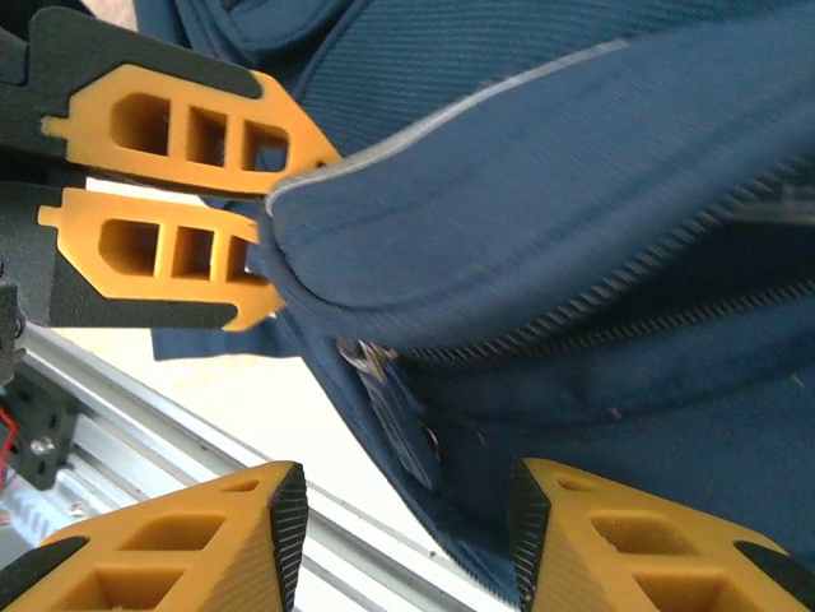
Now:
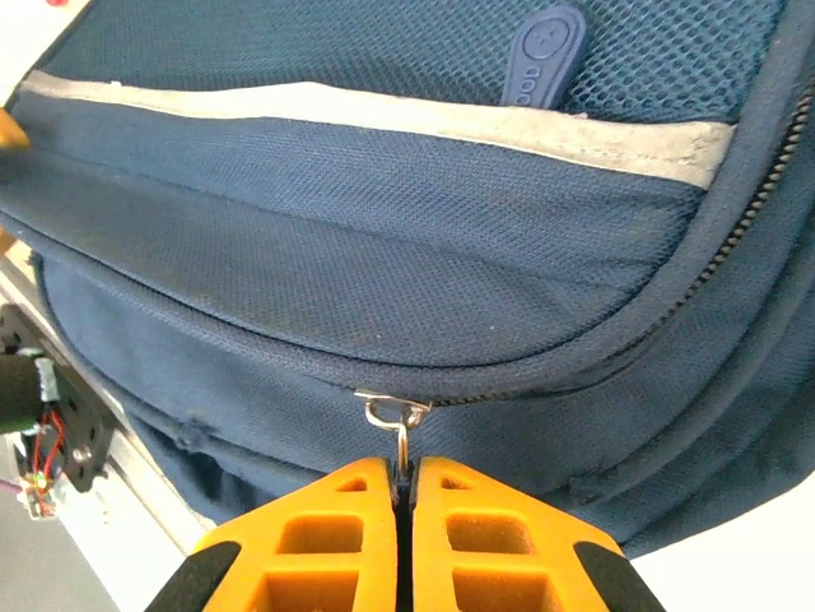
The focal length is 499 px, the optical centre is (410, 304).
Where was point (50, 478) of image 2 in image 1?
[1, 486]
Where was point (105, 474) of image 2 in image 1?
[70, 466]
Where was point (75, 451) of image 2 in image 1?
[34, 444]
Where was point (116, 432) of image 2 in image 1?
[81, 417]
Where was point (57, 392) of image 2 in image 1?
[3, 388]
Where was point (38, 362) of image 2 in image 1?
out of view
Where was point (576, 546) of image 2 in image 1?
on the gripper
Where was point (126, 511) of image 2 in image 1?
[102, 503]
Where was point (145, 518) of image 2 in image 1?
[127, 503]
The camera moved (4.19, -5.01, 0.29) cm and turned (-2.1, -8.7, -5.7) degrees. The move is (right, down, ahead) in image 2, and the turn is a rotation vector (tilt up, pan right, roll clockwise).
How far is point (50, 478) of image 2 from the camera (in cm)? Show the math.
In image 1: (1, 486)
Lens distortion: small
Corrected for the turn = (1, 486) rotated by (2.1, 8.7, 5.7) degrees = (105, 415)
Parallax in y = 415 − 478 = -63 px
Pixels from centre = 415 − 304 = 111 px
Depth = (focal length × move down − pixels from centre × move ahead) ÷ parallax = (499 × (-5.01) − 111 × 0.29) ÷ (-63) = (-2499.99 − 32.19) ÷ (-63) = -2532.18 ÷ (-63) = 40.2 cm
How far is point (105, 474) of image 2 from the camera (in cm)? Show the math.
In image 1: (70, 466)
Lens distortion: small
Corrected for the turn = (70, 466) rotated by (2.1, 8.7, 5.7) degrees = (162, 406)
Parallax in y = 406 − 474 = -68 px
Pixels from centre = 406 − 304 = 102 px
Depth = (focal length × move down − pixels from centre × move ahead) ÷ parallax = (499 × (-5.01) − 102 × 0.29) ÷ (-68) = (-2499.99 − 29.58) ÷ (-68) = -2529.57 ÷ (-68) = 37.2 cm
